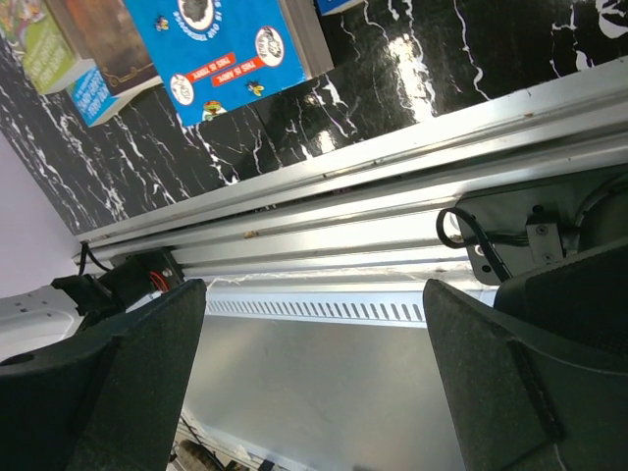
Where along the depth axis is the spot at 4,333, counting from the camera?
38.8 centimeters
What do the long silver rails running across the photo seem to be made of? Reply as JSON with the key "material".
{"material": "metal"}
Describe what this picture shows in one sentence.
A robot's or hand-held gripper's dark fingers are seen over silver metal rails, with several colourful books or boxes lying on a black marble-patterned surface beyond them.
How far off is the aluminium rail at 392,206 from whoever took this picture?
29.8 centimeters
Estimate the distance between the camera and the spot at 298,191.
34.7 centimeters
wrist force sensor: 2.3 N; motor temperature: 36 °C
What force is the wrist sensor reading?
The wrist force sensor is reading 2.3 N.
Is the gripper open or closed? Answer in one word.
Open
